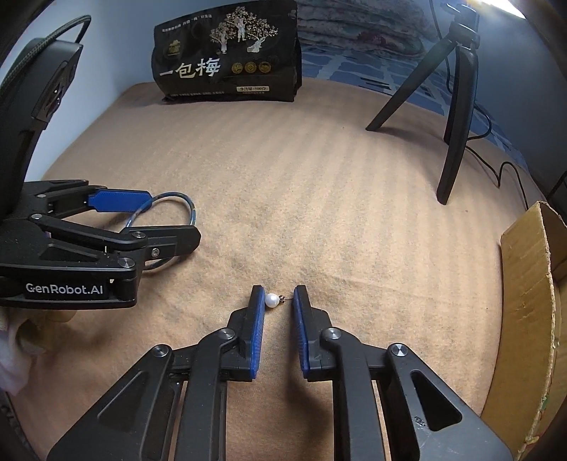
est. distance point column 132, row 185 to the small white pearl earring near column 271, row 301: 184 mm
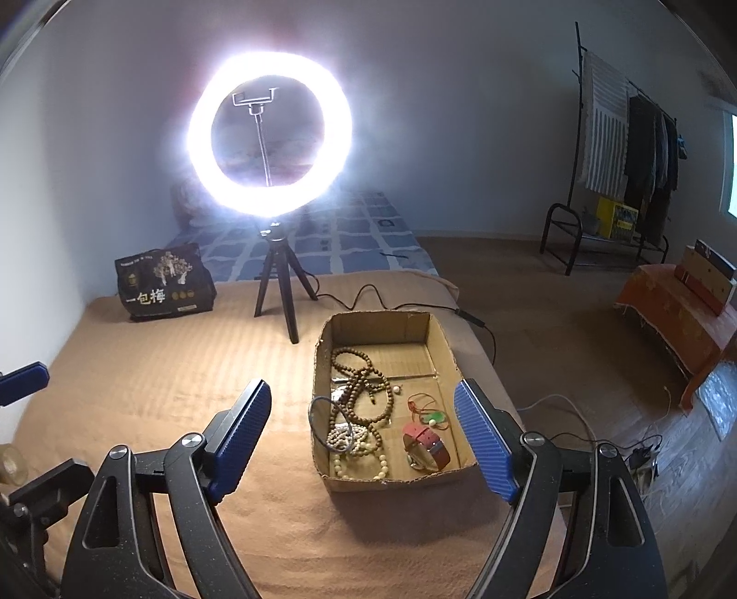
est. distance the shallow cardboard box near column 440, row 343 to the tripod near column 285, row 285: 270 mm
